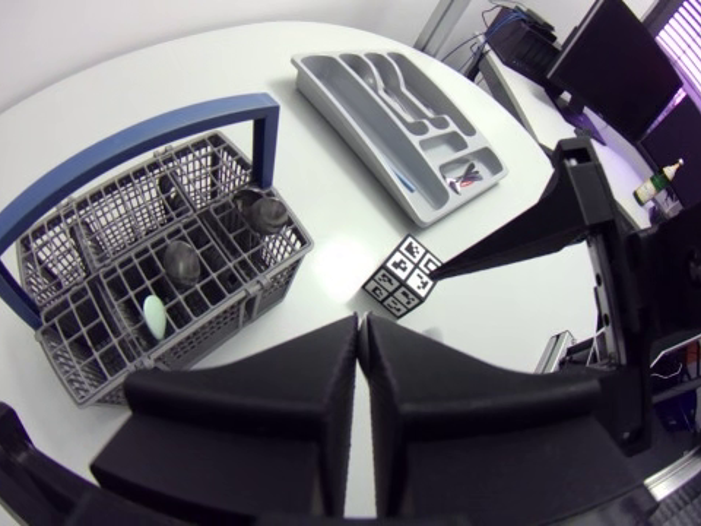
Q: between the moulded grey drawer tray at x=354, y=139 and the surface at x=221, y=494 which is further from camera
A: The moulded grey drawer tray at x=354, y=139.
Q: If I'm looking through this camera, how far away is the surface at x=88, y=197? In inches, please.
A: 7.8 inches.
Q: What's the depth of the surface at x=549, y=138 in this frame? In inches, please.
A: 32.8 inches.
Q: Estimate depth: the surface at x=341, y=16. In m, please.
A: 0.772 metres.
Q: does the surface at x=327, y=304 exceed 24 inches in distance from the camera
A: No.
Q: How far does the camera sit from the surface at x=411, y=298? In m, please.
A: 0.347 metres.
